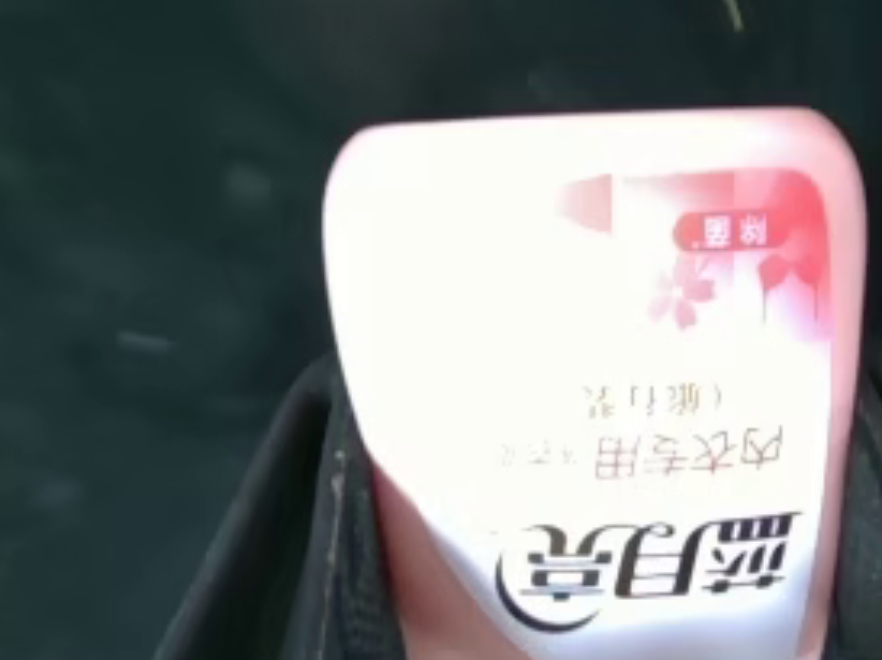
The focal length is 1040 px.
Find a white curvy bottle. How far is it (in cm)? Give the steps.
Location: (597, 265)
Edges: (387, 545), (834, 530)
Apparent size = sqrt((834 - 387)**2 + (545 - 530)**2) = 447 px
True size ~ 4.3 cm
Distance from the camera = focal length * true size / apparent size = 1040 * 4.3 / 447 = 10.0 cm
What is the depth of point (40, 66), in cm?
11.1
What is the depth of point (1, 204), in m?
0.12
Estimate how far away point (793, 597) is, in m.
0.10
